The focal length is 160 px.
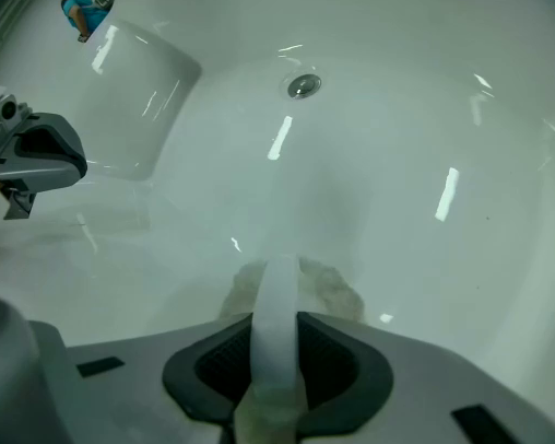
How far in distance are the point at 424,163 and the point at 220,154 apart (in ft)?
1.24

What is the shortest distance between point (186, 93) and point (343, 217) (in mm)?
653

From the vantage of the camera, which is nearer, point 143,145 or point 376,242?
point 376,242

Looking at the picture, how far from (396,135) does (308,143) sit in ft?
0.45

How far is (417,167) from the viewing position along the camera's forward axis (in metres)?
0.18

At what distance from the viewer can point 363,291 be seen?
19.6 cm

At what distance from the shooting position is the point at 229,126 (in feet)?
1.15

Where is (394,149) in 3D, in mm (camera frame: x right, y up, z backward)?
(168, 107, -198)

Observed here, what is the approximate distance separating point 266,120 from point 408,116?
0.834 feet

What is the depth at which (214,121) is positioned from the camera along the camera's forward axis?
0.38 m

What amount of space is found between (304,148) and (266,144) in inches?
3.11

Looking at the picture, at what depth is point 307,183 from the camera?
0.831 feet

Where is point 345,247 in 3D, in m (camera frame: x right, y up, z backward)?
(0.094, -0.035, -0.215)

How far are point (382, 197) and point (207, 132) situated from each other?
423mm

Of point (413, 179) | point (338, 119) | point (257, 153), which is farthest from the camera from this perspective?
point (257, 153)

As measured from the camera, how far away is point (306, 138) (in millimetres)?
263

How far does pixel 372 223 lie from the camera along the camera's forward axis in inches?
7.96

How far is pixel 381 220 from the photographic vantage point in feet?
0.65

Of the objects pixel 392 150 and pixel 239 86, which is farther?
pixel 239 86

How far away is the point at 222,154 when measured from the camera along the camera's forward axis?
346 mm

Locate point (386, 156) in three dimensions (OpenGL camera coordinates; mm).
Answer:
(154, 95, -203)

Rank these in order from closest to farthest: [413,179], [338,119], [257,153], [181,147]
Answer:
[413,179]
[338,119]
[257,153]
[181,147]

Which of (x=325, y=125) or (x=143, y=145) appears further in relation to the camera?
(x=143, y=145)
